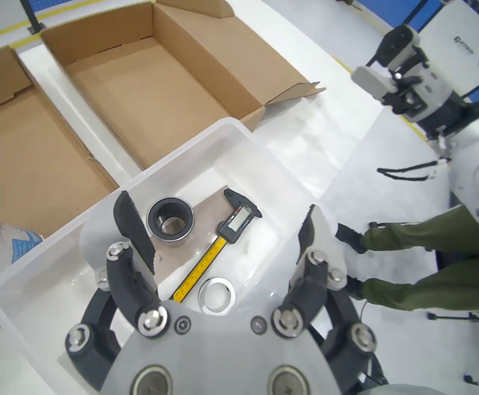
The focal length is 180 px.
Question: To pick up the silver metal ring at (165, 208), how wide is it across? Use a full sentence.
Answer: To grasp the silver metal ring at (165, 208), the gripper must open about 5 cm.

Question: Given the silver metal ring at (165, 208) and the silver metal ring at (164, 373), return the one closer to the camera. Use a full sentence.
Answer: Looking at the silver metal ring at (165, 208) and the silver metal ring at (164, 373), what sits nearer the lens is the silver metal ring at (164, 373).

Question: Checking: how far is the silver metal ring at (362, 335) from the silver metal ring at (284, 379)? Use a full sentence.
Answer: The direct distance between the silver metal ring at (362, 335) and the silver metal ring at (284, 379) works out to 4 cm.

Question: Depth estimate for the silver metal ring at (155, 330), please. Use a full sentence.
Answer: The silver metal ring at (155, 330) is at a depth of 5 cm.

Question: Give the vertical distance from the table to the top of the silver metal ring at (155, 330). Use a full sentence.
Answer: The top of the silver metal ring at (155, 330) is 20 cm above the table.

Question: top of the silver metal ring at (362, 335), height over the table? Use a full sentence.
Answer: Measured up from the table, the highest point of the silver metal ring at (362, 335) is at 21 cm.

